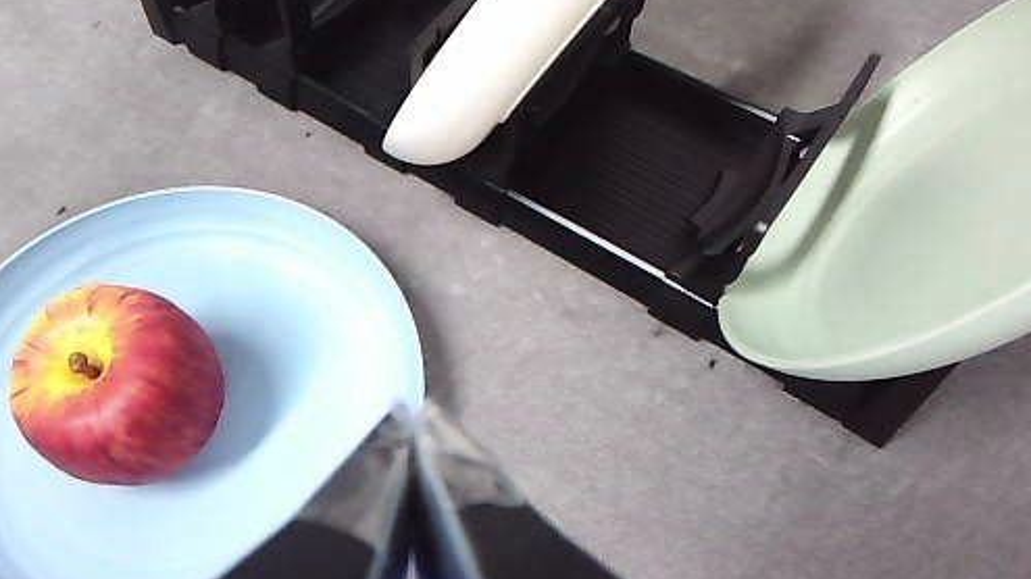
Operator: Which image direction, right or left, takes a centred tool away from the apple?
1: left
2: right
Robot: 2
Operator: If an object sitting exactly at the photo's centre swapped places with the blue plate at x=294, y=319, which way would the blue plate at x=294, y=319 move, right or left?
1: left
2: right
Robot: 2
